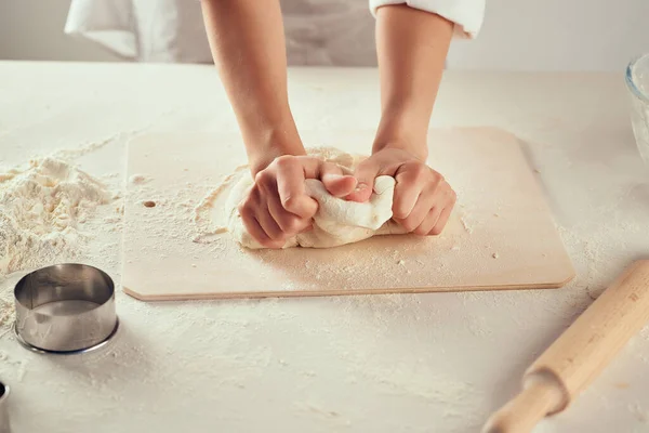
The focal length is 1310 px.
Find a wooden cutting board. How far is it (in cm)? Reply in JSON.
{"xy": [375, 264], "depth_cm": 125.6}
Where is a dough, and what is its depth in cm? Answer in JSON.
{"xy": [329, 210], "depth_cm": 123.8}
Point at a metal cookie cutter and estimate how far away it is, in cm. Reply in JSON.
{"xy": [65, 309], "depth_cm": 116.9}
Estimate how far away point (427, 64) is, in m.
1.410
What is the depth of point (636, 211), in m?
1.375
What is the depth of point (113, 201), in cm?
134.3
